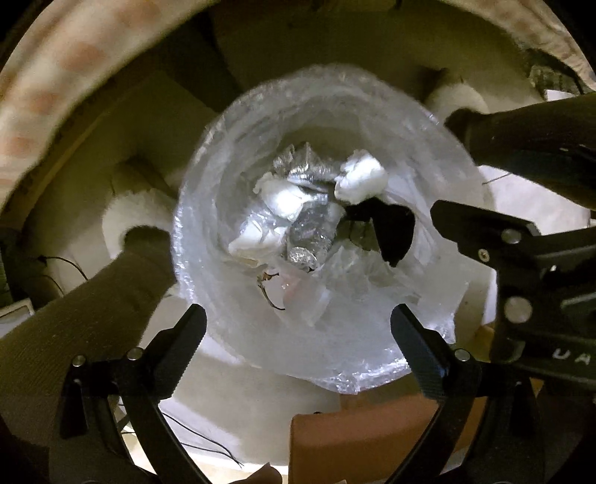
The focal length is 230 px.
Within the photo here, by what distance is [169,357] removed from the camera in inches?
2.60

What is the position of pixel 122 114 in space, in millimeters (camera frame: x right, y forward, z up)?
(-307, 269, 225)

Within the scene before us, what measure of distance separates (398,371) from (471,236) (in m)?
0.137

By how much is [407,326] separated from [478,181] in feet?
0.473

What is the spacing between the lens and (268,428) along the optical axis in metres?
0.401

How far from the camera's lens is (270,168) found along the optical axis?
27.2 centimetres

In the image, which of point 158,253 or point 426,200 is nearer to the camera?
point 426,200

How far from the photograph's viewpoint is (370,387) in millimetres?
156

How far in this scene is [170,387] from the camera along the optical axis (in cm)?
6.2

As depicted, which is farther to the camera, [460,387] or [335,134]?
[335,134]

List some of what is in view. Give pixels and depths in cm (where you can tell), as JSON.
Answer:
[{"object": "leg", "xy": [97, 298]}, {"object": "trash", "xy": [298, 209], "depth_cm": 27.0}, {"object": "bag", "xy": [209, 238], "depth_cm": 18.4}]

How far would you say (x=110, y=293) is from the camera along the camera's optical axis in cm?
14.8

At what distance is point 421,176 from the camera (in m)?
0.197

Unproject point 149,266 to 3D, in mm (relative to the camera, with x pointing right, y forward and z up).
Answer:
(-164, 218, -27)

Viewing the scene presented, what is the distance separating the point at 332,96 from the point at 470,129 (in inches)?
8.10

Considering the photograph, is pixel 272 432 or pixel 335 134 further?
pixel 272 432

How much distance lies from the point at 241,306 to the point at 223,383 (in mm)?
305

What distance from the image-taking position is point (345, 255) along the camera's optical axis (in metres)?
0.310
